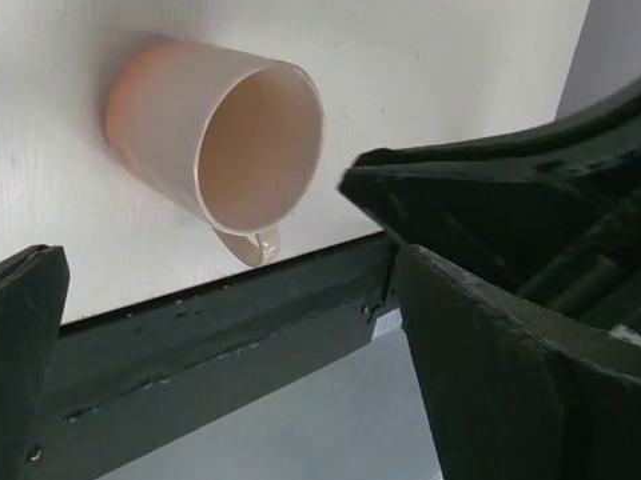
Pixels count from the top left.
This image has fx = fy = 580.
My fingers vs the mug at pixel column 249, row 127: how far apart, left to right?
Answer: right by 0.8cm
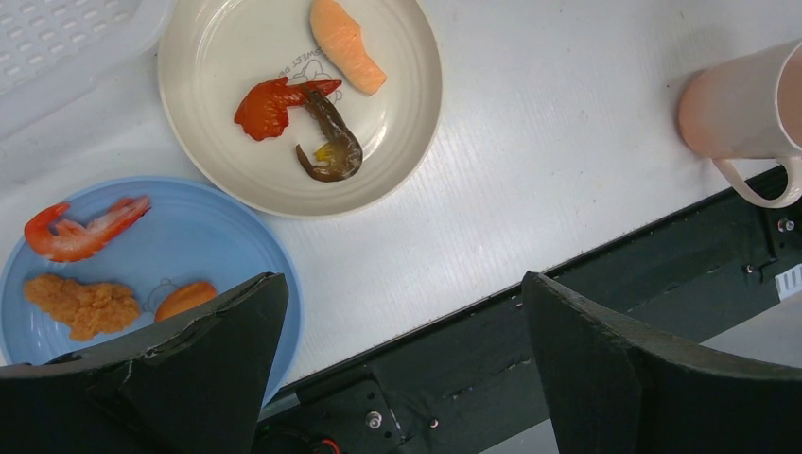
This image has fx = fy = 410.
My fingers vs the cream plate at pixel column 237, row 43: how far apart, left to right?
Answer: left by 12.4cm
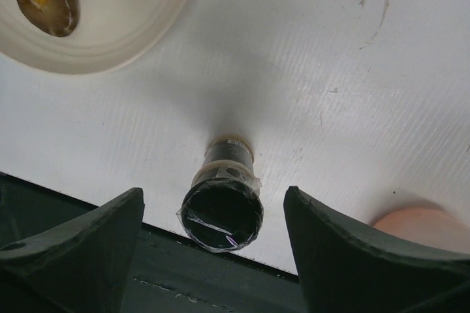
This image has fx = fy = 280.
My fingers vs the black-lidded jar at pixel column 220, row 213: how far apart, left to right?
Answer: right by 0.3cm
